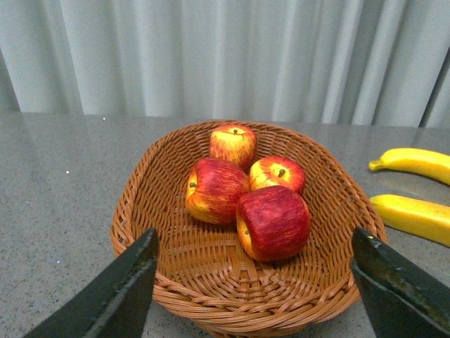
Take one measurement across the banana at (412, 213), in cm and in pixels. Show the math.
True span ≈ 4.0 cm
Edge pixels: (406, 231), (417, 199)
Span in the image = √((417 - 406)² + (231 - 199)²) = 34 px
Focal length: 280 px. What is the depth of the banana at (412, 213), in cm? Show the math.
Distance from the camera = focal length × true span / span in the image = 280 × 4.0 / 34 = 32.9 cm
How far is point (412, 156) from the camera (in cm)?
45.3
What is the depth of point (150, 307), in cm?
23.9
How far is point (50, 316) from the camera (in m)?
0.063
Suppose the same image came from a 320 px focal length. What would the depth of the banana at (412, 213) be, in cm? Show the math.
Distance from the camera = focal length × true span / span in the image = 320 × 4.0 / 34 = 37.6 cm
